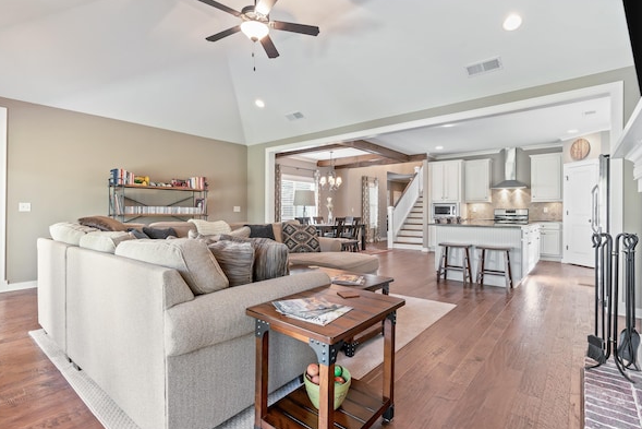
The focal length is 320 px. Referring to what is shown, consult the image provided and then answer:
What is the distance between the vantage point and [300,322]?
1.37 m

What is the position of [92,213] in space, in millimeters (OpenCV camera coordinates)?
(-3752, -19, 5256)

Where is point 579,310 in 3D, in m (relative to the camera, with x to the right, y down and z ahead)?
(2.90, 1.08, 3.64)

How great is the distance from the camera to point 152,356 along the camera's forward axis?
1.41 meters

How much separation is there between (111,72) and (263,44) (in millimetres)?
2730

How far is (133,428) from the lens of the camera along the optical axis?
1.62 meters

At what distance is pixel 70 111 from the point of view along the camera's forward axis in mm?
4952

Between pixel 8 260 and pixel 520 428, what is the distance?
606 cm

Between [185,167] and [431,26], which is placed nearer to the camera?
[431,26]

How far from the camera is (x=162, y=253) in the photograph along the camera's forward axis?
1566mm

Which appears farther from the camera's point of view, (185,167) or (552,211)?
(552,211)

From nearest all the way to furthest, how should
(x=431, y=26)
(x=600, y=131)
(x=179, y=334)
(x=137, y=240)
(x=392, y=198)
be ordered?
(x=179, y=334) → (x=137, y=240) → (x=431, y=26) → (x=600, y=131) → (x=392, y=198)

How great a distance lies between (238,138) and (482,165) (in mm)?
6148

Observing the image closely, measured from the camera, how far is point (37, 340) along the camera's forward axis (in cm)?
272

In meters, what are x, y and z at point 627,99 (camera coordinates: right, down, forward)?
(3.26, -1.22, 3.45)

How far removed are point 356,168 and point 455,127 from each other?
5030 millimetres

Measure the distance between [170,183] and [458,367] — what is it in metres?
5.57

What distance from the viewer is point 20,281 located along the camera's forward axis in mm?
4569

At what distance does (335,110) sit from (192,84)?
2470 millimetres

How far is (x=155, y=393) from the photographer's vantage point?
1404mm

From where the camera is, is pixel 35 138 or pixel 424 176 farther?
pixel 424 176

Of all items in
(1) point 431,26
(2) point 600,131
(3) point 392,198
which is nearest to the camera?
(1) point 431,26

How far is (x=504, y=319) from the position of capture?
11.0ft
